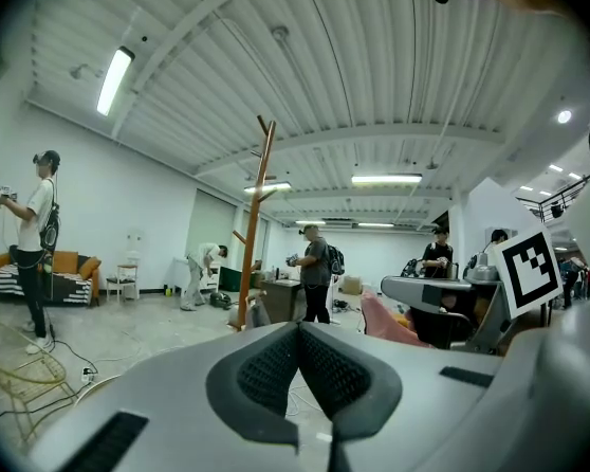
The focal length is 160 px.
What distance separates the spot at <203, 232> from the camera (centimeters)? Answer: 492.6 centimeters
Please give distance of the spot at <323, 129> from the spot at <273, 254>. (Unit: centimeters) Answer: 546.2 centimeters
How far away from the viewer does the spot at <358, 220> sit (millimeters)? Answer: 6547 millimeters
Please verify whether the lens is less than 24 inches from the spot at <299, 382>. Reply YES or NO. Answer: NO
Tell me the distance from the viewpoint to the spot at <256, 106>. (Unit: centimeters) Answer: 212.5 centimeters
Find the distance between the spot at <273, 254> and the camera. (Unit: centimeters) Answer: 705.5 centimeters
